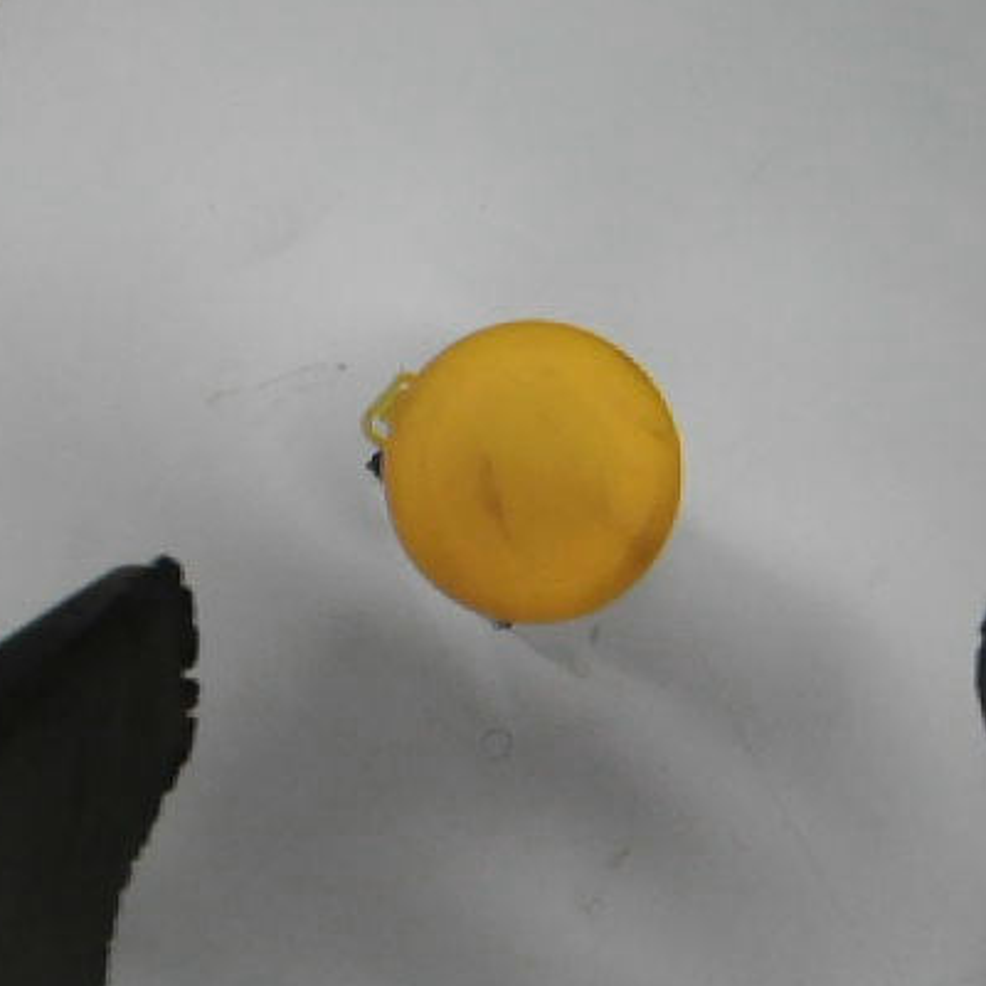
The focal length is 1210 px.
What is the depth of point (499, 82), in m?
0.242
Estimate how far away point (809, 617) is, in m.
0.231
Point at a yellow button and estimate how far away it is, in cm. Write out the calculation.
Position in the image: (536, 469)
Edge pixels: (404, 550), (664, 394)
Apparent span = sqrt((664 - 404)^2 + (550 - 394)^2) = 303 px
Physical span ≈ 3.9 cm
Depth = focal length * physical span / apparent span = 1210 * 3.9 / 303 = 15.6 cm
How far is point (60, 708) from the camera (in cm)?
9.4
